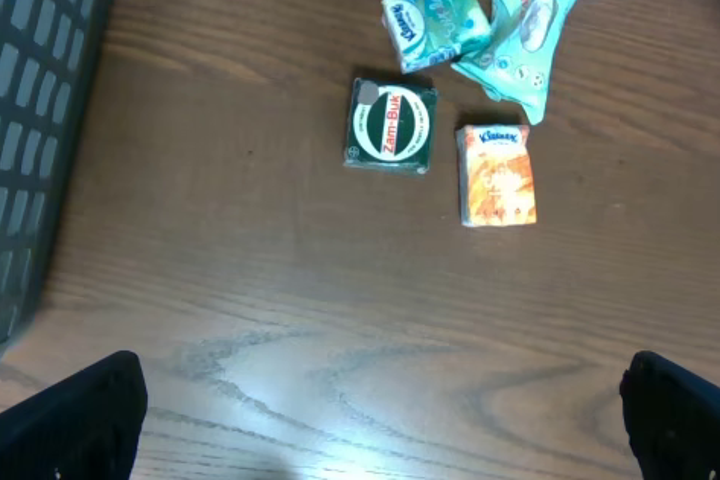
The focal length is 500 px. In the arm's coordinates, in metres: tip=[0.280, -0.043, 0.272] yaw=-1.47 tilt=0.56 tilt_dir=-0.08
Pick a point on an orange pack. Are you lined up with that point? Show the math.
Orange pack: at (495, 165)
Spot straight below the gripper: (336, 285)
Gap right in the picture ≈ 0.111 m
Gap up in the picture ≈ 0.089 m
Picture right, in the arm's axes = (cos(yaw), sin(yaw)) = (cos(-1.47), sin(-1.47)) = (0.101, -0.995)
Picture up, in the arm's axes = (-sin(yaw), cos(yaw)) = (0.995, 0.101)
Move = gap right × picture right + gap up × picture up = 0.111 × (0.101, -0.995) + 0.089 × (0.995, 0.101) = (0.100, -0.101) m
Goal = tip + move = (0.280, -0.043) + (0.100, -0.101) = (0.380, -0.144) m
Distance to move = √(0.100² + (-0.101)²) = 0.142 m
Lined up (within 0.02 m)? 0.142 ≥ 0.02, so no
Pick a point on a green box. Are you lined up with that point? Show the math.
Green box: at (395, 107)
Spot straight below the gripper: (336, 285)
Gap right in the picture ≈ 0.038 m
Gap up in the picture ≈ 0.132 m
Picture right, in the arm's axes = (cos(yaw), sin(yaw)) = (cos(-1.47), sin(-1.47)) = (0.101, -0.995)
Picture up, in the arm's axes = (-sin(yaw), cos(yaw)) = (0.995, 0.101)
Move = gap right × picture right + gap up × picture up = 0.038 × (0.101, -0.995) + 0.132 × (0.995, 0.101) = (0.135, -0.024) m
Goal = tip + move = (0.280, -0.043) + (0.135, -0.024) = (0.415, -0.067) m
Distance to move = √(0.135² + (-0.024)²) = 0.137 m
Lined up (within 0.02 m)? 0.137 ≥ 0.02, so no
